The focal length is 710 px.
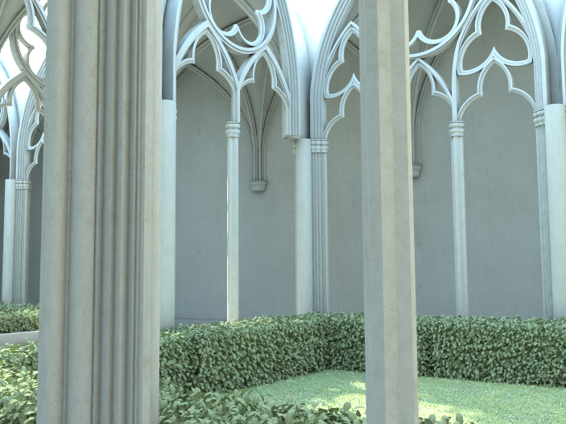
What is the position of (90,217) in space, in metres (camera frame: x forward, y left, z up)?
(3.46, 0.91, -0.03)

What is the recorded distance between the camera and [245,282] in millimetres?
19506

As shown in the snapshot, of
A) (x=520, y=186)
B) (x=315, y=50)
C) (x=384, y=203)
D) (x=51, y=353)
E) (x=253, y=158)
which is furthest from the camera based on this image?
(x=253, y=158)

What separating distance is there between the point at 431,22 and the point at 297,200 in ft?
17.9

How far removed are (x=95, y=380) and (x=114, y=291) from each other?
417 mm

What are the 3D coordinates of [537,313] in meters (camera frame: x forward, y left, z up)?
(14.67, -5.31, -2.12)

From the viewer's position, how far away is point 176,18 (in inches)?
410

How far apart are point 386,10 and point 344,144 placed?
599 inches

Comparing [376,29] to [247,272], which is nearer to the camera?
[376,29]

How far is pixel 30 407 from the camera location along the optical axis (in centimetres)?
446

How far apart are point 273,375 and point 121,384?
23.1 feet

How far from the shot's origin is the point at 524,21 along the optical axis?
1092cm

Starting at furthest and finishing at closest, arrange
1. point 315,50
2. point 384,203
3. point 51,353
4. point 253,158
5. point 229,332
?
point 253,158 > point 315,50 > point 229,332 > point 51,353 > point 384,203

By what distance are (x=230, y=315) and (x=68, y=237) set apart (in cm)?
798

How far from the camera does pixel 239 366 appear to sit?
9701mm

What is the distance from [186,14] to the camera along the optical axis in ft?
50.6

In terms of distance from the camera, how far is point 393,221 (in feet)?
8.59

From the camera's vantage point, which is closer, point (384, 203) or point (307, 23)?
point (384, 203)

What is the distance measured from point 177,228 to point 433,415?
18031 mm

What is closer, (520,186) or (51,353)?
(51,353)

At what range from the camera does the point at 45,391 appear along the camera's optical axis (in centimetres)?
338

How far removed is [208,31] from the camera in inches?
439

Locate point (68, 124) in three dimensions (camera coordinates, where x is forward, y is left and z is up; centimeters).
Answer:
(351, 103, 42)
